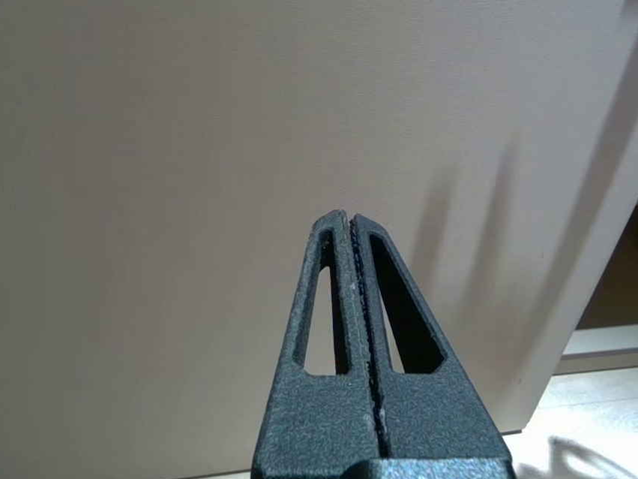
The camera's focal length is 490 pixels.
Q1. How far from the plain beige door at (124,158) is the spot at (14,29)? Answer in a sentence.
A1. My estimate is 120 millimetres.

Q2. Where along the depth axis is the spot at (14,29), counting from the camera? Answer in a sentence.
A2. I'd estimate 343 millimetres.

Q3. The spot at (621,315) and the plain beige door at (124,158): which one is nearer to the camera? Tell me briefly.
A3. The plain beige door at (124,158).

